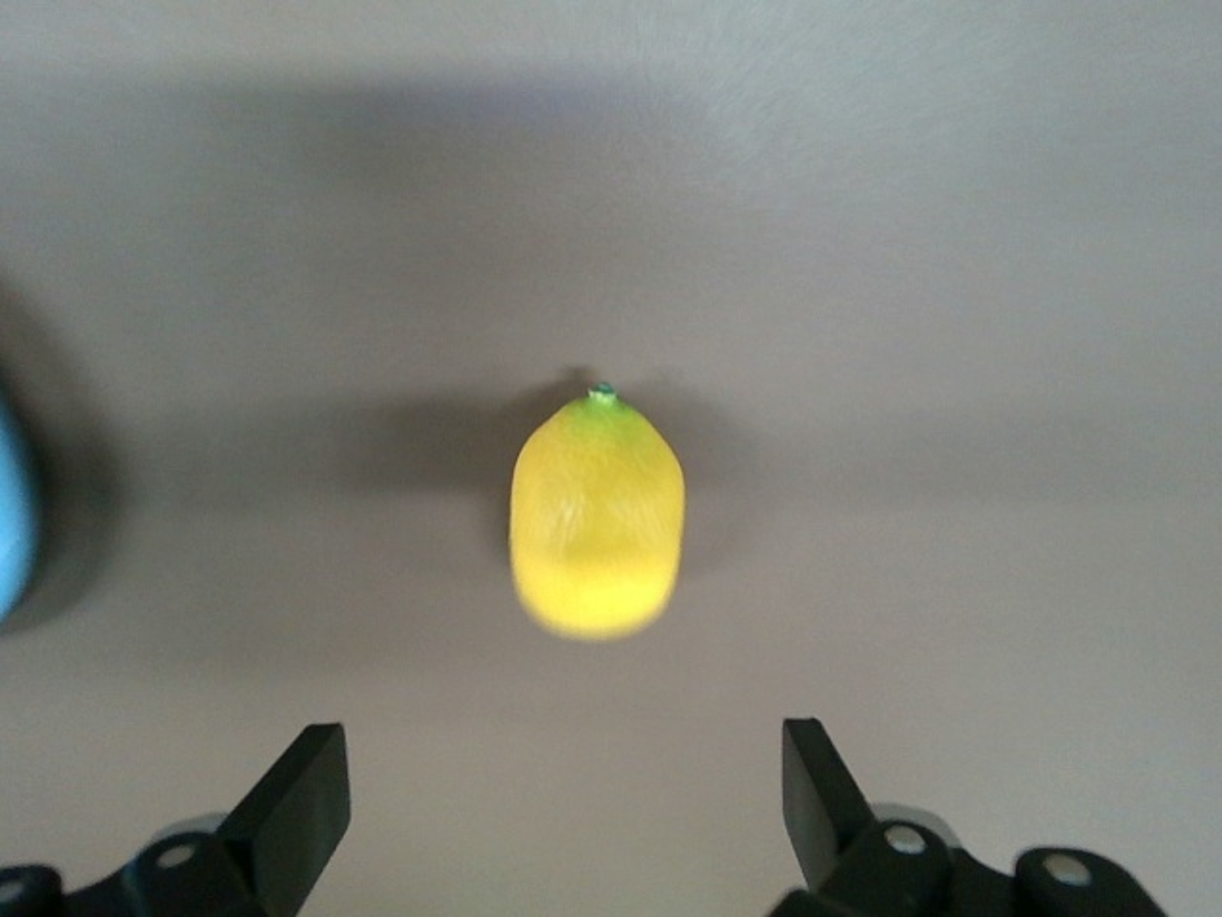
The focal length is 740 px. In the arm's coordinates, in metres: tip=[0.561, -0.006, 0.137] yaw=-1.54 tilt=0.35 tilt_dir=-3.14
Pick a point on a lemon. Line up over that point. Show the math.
Lemon: pixel (594, 512)
Going straight down, the gripper lands at: (581, 536)
Gap right in the picture ≈ 0.004 m
Gap up in the picture ≈ 0.008 m
Picture right, in the arm's axes = (cos(yaw), sin(yaw)) = (cos(-1.54), sin(-1.54)) = (0.031, -1.000)
Picture up, in the arm's axes = (-sin(yaw), cos(yaw)) = (1.000, 0.031)
Move = gap right × picture right + gap up × picture up = 0.004 × (0.031, -1.000) + 0.008 × (1.000, 0.031) = (0.008, -0.004) m
New position = tip + move = (0.561, -0.006) + (0.008, -0.004) = (0.569, -0.010) m
Length of the move = √(0.008² + (-0.004)²) = 0.009 m
Lined up before the move (within 0.02 m)? 0.009 < 0.02, so yes
